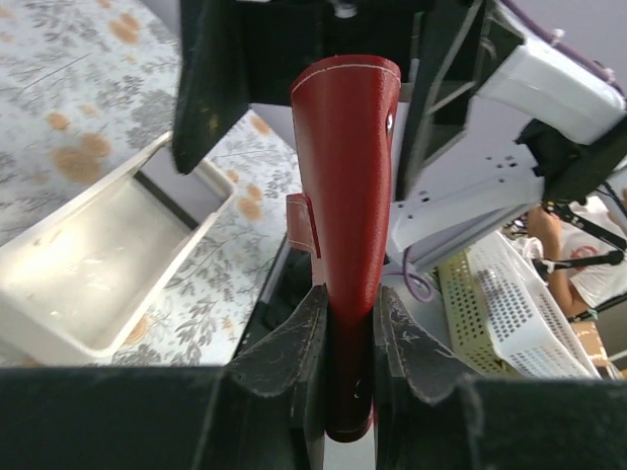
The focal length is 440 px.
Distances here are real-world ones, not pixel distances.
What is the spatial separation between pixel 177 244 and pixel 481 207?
0.344m

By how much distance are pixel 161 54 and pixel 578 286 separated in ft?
4.961

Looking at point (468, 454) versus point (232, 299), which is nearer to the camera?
point (468, 454)

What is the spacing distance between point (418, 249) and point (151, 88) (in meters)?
0.543

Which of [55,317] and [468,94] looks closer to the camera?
[468,94]

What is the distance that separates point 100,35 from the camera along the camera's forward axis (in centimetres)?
60.4

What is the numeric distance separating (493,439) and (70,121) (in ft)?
1.805

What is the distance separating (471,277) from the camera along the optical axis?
88.7cm

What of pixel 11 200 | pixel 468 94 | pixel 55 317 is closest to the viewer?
pixel 468 94

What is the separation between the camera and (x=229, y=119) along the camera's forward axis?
0.214 meters

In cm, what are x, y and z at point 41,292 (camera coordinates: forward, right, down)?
(36.6, -21.4, 4.6)

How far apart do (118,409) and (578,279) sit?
1.761m

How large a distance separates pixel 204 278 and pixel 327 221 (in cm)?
40.0

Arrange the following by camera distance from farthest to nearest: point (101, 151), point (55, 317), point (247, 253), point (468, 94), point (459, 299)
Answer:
point (459, 299), point (247, 253), point (101, 151), point (55, 317), point (468, 94)

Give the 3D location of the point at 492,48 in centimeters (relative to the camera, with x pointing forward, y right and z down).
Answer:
(29.8, 12.7, -13.3)

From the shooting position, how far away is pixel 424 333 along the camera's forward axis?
3.75 inches

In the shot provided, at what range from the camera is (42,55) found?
1.686 ft

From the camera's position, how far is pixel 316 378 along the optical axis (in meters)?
0.084

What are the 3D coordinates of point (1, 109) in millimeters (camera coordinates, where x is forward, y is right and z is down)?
(440, -291, -117)

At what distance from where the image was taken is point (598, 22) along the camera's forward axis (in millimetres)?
620

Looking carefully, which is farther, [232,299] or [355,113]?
[232,299]

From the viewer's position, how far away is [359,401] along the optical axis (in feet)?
0.362

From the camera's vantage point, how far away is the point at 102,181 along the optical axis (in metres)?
0.392
